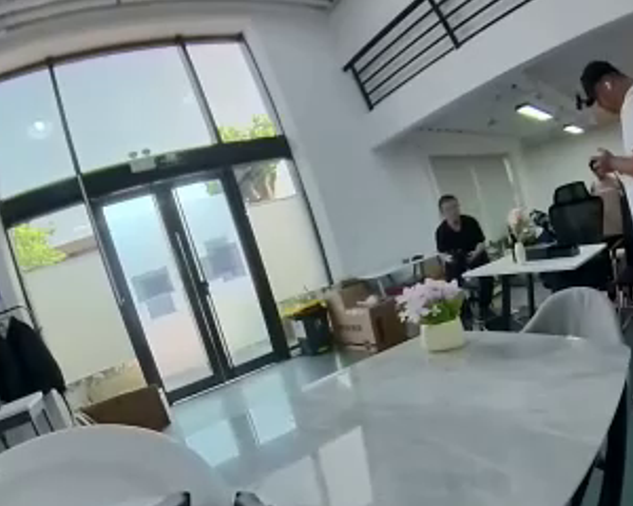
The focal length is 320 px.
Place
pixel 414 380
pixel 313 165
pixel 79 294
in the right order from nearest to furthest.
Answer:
pixel 414 380, pixel 79 294, pixel 313 165

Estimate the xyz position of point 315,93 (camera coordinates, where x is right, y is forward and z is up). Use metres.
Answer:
(0.062, 4.389, 2.145)

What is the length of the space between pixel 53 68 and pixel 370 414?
454.7cm

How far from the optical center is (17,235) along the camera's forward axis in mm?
2342

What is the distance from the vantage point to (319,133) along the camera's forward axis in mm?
4259

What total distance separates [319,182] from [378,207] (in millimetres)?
915

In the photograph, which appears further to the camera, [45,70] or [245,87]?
[245,87]

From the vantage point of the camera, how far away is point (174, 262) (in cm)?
316.8

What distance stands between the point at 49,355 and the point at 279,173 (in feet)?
10.838

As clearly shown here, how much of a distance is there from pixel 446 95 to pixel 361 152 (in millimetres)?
1301

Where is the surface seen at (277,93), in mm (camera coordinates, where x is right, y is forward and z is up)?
(-413, 4144, 2072)

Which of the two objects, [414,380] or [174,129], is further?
[174,129]

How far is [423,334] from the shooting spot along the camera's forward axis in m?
0.914

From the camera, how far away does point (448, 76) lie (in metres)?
3.607

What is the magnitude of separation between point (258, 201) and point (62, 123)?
241.0cm

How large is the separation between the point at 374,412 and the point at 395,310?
2793 millimetres

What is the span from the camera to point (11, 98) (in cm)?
251.0

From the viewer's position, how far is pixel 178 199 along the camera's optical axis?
10.975 ft

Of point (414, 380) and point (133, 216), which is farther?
point (133, 216)

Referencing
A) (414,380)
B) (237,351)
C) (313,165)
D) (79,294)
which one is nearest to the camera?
(414,380)

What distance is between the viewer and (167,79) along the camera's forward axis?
11.829ft

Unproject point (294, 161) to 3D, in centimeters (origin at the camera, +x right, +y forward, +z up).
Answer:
(-25.2, 422.9, 118.0)

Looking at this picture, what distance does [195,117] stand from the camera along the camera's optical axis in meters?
3.672
